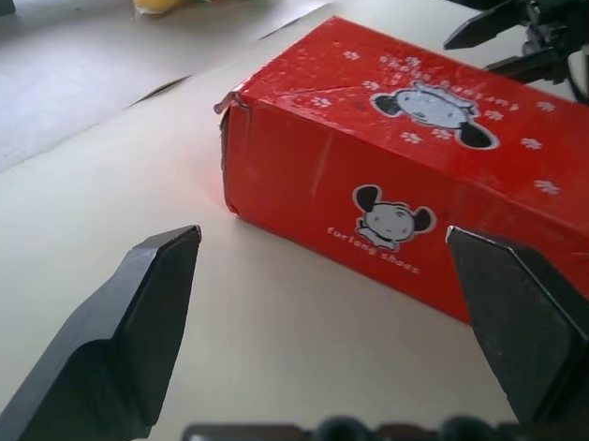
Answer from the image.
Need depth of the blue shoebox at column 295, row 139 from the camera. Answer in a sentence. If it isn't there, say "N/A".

N/A

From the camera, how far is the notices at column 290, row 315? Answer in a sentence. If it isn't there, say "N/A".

N/A

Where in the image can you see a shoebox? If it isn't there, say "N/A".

column 397, row 193

